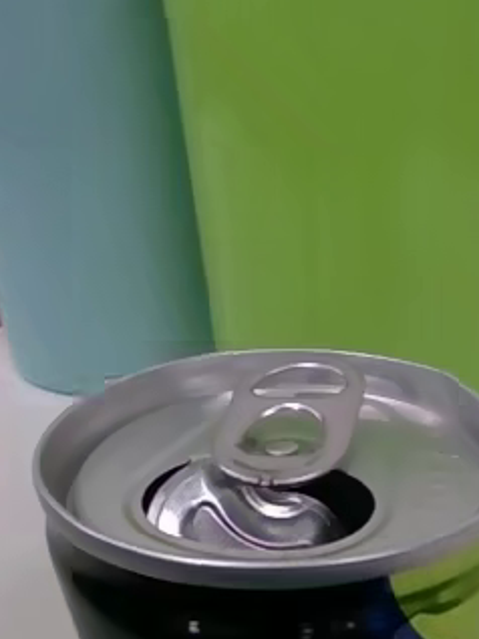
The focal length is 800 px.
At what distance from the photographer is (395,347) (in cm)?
29.4

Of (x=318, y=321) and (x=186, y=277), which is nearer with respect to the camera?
(x=318, y=321)

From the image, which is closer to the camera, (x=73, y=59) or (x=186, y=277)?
(x=73, y=59)

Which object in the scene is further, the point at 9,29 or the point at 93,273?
the point at 93,273

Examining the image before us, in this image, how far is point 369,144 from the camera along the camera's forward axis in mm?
266

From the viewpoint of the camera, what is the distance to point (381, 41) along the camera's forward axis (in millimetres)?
251

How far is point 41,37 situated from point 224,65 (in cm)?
11.0

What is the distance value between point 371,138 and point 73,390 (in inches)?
8.94

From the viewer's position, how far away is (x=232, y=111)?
0.282 m

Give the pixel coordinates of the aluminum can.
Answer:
(288, 567)

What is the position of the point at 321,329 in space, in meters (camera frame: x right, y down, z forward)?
(0.031, 0.004, 0.299)

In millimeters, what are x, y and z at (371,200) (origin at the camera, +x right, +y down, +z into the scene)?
(45, -40, 274)

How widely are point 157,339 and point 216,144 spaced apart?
0.139 meters

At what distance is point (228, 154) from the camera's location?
291 millimetres

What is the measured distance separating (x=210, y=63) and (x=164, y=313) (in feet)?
0.498

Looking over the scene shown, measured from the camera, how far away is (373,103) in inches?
10.24

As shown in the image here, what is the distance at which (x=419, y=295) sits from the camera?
11.25 inches

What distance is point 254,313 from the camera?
314mm
